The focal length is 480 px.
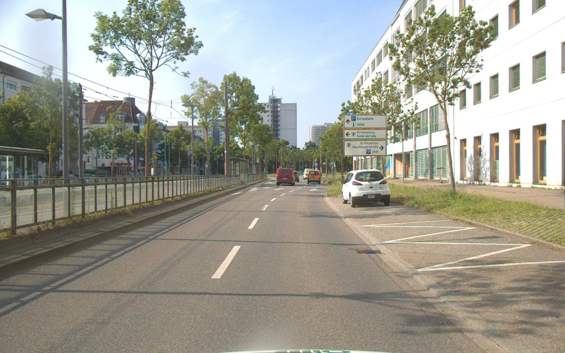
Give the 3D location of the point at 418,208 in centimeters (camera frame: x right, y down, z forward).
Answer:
(485, 124, 1760)

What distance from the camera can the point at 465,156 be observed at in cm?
3531

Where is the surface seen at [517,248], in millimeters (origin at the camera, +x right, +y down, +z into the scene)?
(4306, 1338, 8896)

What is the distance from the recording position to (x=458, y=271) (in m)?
7.29

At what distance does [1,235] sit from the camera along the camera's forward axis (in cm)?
793

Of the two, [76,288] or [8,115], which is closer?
[76,288]

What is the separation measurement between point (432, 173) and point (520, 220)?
32.5m

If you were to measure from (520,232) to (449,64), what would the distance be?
10.7m

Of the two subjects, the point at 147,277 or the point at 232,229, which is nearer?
the point at 147,277

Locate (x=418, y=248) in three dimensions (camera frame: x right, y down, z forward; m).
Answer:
(2.66, 1.44, 9.59)

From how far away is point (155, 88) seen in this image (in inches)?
716

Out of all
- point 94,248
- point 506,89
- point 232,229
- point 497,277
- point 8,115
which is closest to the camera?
point 497,277

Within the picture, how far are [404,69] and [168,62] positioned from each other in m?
10.0

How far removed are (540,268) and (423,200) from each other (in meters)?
11.3

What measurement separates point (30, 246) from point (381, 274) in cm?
605

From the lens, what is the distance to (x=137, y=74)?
56.3 feet

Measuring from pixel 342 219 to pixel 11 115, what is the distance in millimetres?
61369

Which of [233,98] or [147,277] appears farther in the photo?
[233,98]

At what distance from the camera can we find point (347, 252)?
30.7ft

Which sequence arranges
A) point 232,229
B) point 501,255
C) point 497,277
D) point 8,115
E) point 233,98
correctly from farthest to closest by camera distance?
point 8,115, point 233,98, point 232,229, point 501,255, point 497,277

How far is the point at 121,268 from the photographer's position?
746cm

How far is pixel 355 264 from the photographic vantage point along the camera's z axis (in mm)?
8202

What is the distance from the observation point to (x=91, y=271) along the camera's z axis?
23.7 ft
